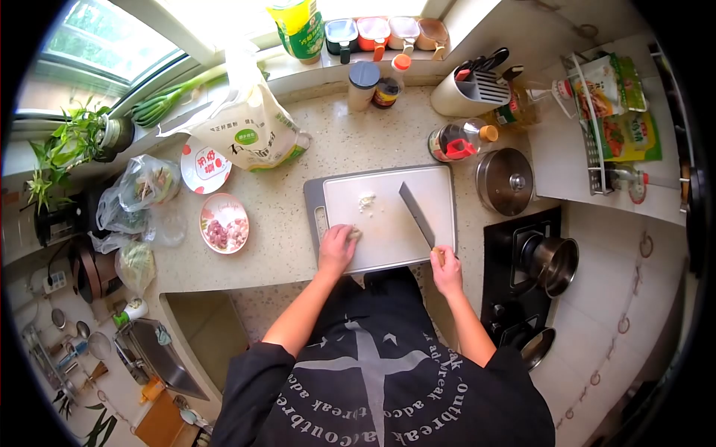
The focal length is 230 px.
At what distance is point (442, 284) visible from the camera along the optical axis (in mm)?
507

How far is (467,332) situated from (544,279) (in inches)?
14.74

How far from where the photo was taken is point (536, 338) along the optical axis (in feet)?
2.145

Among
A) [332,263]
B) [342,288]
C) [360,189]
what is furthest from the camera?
[342,288]

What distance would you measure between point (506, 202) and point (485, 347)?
48.3cm

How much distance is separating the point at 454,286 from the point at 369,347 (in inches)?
10.33

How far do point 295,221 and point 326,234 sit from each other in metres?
0.118

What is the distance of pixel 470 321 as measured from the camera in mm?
435

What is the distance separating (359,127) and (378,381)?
0.599 metres

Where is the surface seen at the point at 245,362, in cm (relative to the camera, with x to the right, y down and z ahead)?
(-18.7, 25.4, 31.5)

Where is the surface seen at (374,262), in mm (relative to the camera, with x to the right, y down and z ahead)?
(66, 127, 656)

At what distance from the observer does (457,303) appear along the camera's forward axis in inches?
18.61

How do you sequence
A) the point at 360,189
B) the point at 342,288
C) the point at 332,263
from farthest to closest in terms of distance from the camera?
the point at 342,288, the point at 360,189, the point at 332,263

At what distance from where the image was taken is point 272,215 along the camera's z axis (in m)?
0.646

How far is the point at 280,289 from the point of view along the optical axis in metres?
1.504

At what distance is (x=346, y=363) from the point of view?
0.302 metres

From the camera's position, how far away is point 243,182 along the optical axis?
62.7 centimetres

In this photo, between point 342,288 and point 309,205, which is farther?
point 342,288

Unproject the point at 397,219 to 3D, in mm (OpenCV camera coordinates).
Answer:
(128, 4, 643)

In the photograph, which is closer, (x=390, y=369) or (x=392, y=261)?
(x=390, y=369)

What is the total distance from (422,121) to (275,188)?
1.547 feet

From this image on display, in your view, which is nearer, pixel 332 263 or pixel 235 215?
pixel 332 263

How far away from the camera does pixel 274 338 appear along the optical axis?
0.376 m
